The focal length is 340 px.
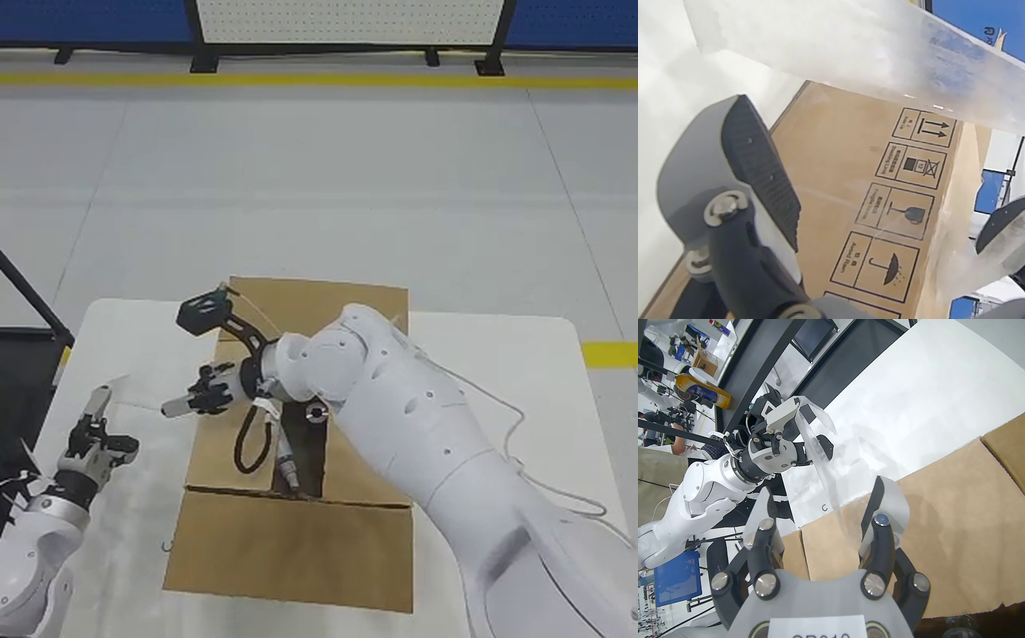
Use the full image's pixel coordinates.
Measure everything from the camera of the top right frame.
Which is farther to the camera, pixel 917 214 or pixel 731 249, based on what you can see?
pixel 917 214

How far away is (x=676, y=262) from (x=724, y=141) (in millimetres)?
190

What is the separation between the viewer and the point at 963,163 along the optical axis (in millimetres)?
268

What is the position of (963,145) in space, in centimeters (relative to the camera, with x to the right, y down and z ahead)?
(10.7, -1.0, 26.7)

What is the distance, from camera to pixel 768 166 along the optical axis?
0.114 m

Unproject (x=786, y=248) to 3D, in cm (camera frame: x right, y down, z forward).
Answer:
(-1.1, 2.3, 9.7)

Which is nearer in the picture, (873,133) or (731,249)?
(731,249)

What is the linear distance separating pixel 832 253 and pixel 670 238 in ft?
0.340

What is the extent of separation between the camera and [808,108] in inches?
12.49

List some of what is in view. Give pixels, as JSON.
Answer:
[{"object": "clear plastic strip", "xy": [802, 14]}]

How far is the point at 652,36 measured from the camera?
20.4cm

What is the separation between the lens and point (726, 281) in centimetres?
8.1

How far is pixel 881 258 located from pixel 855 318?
16.0 cm

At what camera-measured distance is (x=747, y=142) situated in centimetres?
11.0

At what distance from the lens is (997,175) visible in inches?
153.49

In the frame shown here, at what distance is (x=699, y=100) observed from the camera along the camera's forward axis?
0.243 metres
